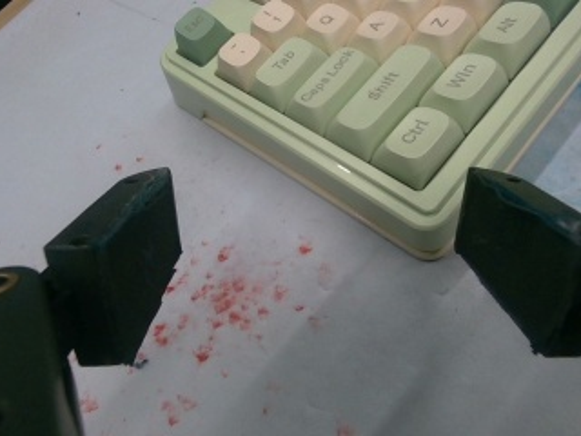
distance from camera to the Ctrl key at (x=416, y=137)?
11.2 centimetres
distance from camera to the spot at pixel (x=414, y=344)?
11.4 centimetres
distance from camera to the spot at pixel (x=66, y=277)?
7.2 centimetres
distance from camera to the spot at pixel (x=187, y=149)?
18.3 centimetres
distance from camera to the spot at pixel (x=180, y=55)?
16.7 centimetres
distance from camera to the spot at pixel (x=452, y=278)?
11.9 centimetres
